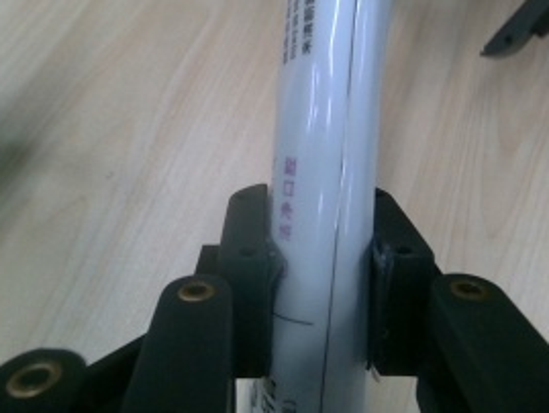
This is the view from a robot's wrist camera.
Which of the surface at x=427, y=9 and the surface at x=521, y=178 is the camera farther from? surface at x=427, y=9
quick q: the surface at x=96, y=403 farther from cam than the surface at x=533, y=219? No
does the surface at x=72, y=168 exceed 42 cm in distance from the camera No
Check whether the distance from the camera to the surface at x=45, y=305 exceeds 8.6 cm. Yes
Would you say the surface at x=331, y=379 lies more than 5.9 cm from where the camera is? Yes
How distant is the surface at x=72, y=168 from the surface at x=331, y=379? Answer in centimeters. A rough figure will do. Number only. 15
